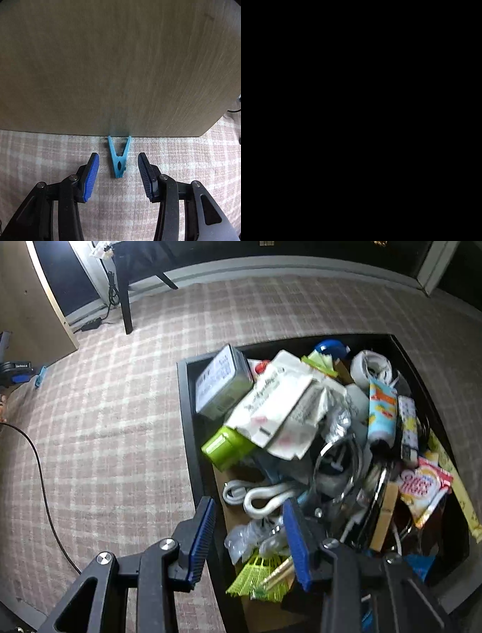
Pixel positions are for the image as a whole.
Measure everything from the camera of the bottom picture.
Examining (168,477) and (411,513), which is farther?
(168,477)

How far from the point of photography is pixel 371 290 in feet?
1.12

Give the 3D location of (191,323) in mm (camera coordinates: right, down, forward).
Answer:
(-81, -184, 314)

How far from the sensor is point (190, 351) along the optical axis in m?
0.29

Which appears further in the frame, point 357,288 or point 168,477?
point 357,288

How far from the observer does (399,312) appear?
315mm

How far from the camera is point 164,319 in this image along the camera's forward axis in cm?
32.5

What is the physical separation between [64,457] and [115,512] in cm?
13.7

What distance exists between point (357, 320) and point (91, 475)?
1.576ft

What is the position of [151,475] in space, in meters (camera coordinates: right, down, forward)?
(-0.105, 0.044, 0.237)

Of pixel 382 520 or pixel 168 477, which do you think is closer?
pixel 382 520

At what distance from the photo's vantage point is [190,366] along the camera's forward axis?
0.755ft

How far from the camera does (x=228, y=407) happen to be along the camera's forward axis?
0.656ft

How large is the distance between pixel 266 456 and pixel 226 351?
4.57 inches

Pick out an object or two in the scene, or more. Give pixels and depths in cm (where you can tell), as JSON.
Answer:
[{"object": "black box", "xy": [186, 408], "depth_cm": 21.4}, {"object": "dark table leg", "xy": [125, 301], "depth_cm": 27.7}, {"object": "green case", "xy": [226, 447], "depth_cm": 16.0}, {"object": "clothespin", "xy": [40, 376]}, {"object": "black cable", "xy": [42, 479]}, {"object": "grey tin", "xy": [222, 383], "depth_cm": 19.5}]

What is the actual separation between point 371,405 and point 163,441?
0.743 feet

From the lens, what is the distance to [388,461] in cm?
15.1

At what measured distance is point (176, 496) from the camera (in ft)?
0.75
